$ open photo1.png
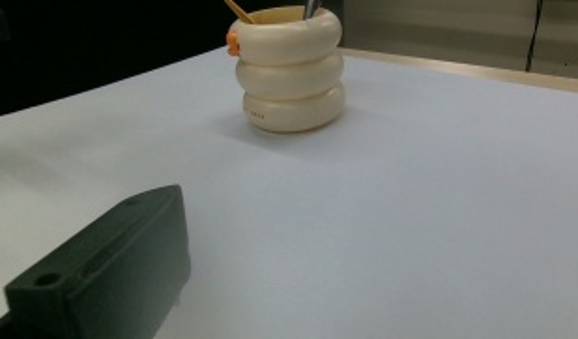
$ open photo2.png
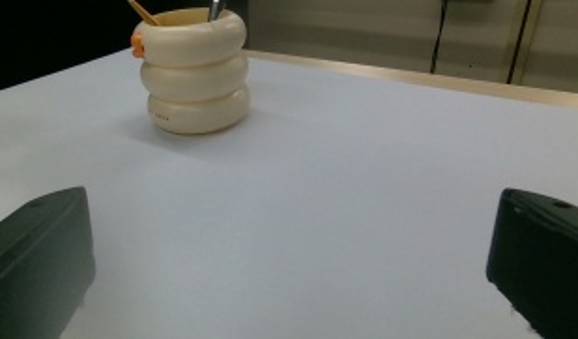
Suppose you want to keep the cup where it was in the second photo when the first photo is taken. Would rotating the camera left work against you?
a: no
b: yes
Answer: b
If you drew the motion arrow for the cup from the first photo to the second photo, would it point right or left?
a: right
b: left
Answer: b
